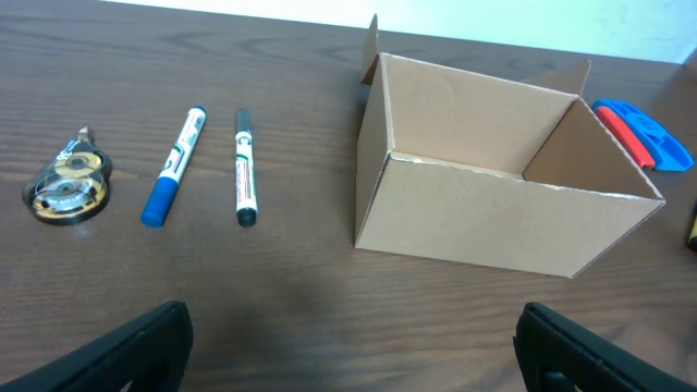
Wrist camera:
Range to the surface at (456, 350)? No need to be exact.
24 cm
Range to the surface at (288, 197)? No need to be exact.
30 cm
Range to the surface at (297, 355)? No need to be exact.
21 cm
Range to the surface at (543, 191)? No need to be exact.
22 cm
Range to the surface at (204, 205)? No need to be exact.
28 cm
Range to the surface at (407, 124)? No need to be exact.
34 cm
